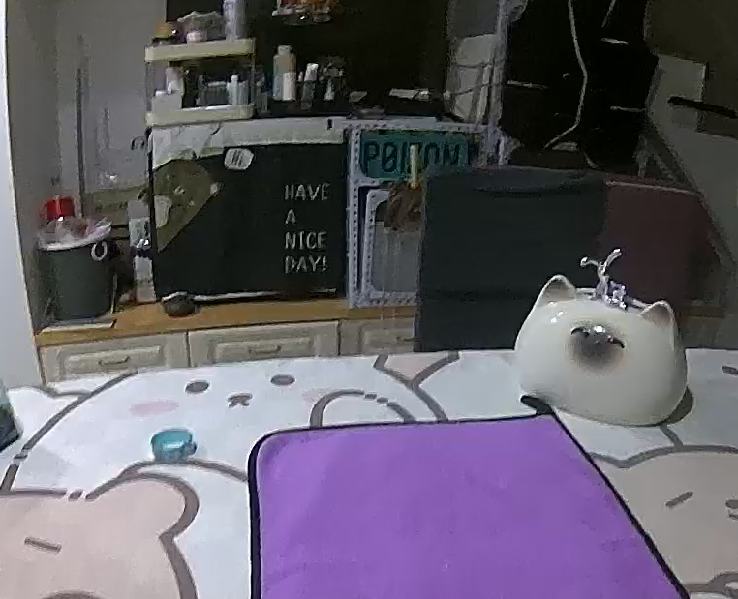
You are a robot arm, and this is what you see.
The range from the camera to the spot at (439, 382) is 0.74m.
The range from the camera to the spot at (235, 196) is 2.27m.
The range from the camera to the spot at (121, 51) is 2.38m.
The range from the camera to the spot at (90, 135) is 2.46m.
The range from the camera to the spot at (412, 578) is 0.46m.
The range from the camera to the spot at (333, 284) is 2.39m.
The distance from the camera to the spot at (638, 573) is 0.46m.
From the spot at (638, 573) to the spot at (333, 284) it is 1.97m.
